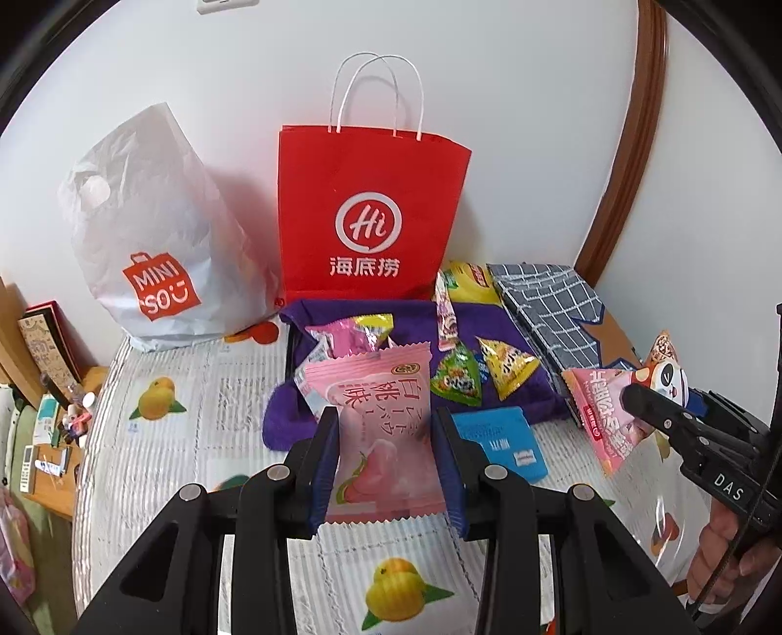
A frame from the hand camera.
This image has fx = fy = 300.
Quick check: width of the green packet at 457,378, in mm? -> Around 57 millimetres across.
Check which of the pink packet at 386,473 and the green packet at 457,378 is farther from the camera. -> That would be the green packet.
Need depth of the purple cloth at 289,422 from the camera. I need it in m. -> About 0.27 metres.
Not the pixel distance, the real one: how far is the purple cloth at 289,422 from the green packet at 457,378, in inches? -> Estimated: 8 inches.
